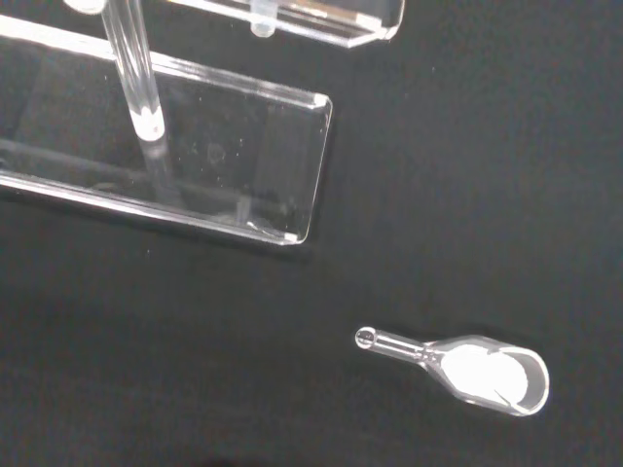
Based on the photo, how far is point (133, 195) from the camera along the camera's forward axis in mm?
330

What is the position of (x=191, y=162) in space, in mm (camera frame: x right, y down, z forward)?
(-70, -41, 341)

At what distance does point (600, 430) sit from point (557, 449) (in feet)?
0.094

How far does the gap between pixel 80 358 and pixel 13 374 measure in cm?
3.2

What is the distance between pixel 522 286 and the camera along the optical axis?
35.2 cm

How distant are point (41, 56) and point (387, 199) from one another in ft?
0.714

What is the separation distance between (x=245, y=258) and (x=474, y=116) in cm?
17.4

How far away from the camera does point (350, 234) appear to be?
34.5 centimetres

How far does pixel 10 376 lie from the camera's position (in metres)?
0.295

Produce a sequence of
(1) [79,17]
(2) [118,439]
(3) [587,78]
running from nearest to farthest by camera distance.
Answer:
(2) [118,439] < (1) [79,17] < (3) [587,78]

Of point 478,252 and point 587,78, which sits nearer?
point 478,252

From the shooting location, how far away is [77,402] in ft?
0.972

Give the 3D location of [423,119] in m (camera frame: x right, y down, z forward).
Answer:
(0.069, -0.073, 0.375)

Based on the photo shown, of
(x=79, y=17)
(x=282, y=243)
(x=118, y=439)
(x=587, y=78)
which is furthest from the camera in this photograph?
(x=587, y=78)

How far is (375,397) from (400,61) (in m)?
0.211

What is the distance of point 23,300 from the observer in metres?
0.307

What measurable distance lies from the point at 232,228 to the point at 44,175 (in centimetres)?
10.5

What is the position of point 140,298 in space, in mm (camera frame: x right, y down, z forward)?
(-92, 34, 316)

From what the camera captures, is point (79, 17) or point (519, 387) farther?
point (79, 17)

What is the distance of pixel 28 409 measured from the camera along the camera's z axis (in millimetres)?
292

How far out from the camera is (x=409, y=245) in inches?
13.72

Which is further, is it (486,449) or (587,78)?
(587,78)

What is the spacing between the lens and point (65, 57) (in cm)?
34.8
